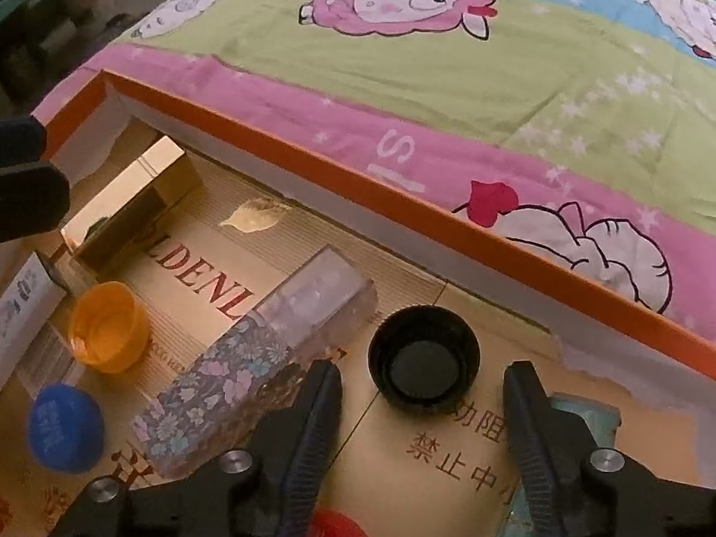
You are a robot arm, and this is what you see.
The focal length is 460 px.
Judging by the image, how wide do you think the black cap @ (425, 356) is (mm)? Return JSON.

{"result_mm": 30}

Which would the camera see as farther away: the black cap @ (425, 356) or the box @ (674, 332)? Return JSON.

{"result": "black cap"}

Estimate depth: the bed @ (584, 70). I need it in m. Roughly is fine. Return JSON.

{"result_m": 0.20}

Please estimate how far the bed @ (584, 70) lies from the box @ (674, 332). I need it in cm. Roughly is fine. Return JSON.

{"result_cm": 15}

